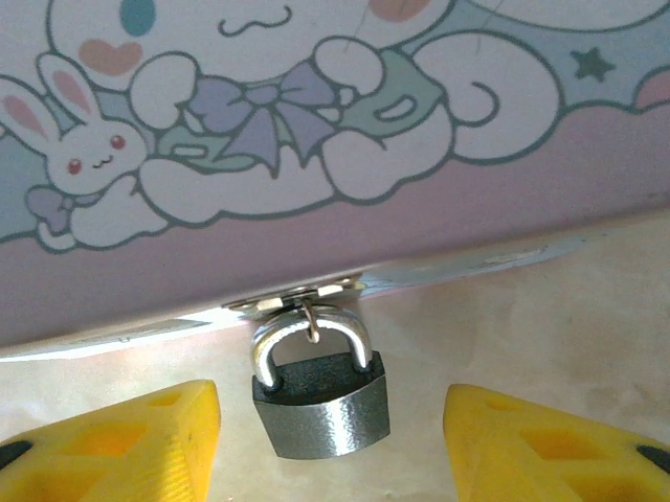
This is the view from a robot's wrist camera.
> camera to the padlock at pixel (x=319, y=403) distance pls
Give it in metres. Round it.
About 0.09 m.
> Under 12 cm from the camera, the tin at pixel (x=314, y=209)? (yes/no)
Yes
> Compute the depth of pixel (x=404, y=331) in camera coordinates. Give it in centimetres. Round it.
I'd say 12 cm.
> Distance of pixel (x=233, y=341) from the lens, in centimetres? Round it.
12 cm, roughly.
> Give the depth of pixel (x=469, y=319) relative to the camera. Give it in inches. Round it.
5 in, roughly.
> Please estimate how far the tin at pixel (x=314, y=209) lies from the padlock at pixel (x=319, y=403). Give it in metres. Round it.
It comes to 0.05 m.
